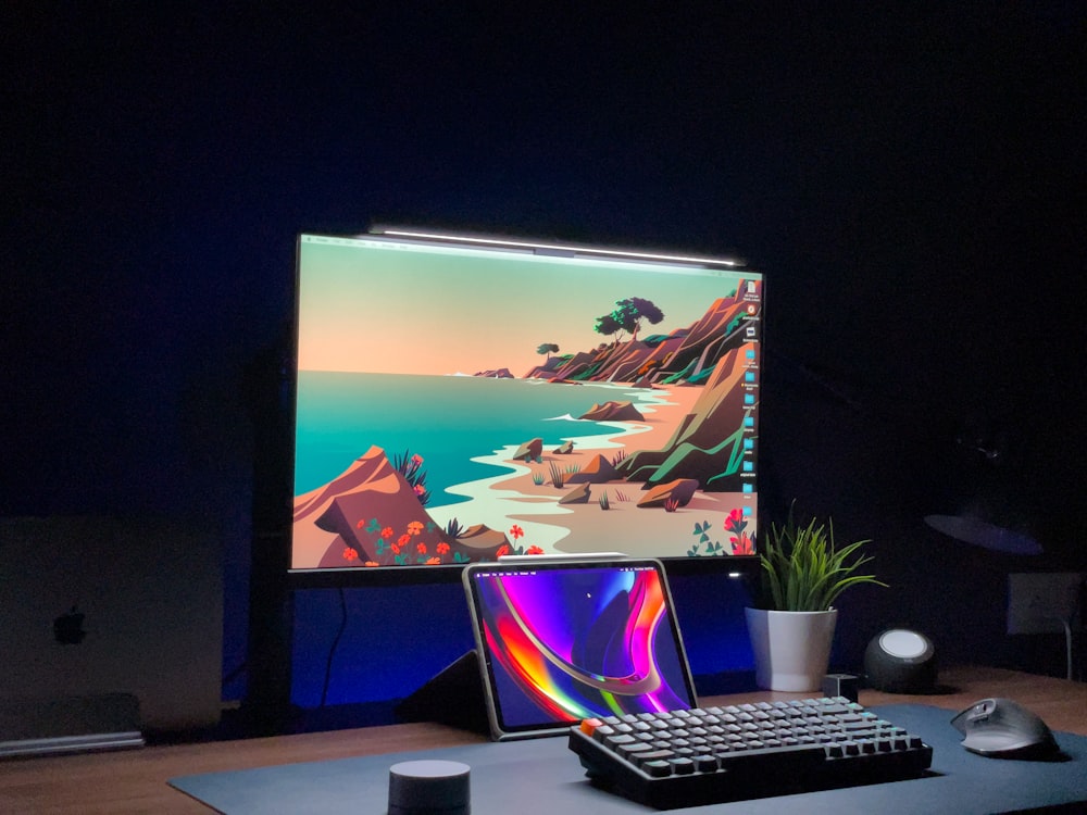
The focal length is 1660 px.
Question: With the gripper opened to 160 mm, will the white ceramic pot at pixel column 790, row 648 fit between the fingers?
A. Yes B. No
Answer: A

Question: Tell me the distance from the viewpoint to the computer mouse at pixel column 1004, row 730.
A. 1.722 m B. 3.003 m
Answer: A

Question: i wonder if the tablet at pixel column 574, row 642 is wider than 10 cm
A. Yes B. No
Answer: A

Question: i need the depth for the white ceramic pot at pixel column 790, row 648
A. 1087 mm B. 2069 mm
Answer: B

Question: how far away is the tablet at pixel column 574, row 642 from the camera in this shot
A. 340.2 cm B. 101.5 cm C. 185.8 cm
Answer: C

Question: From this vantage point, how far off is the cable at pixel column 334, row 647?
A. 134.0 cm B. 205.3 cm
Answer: B

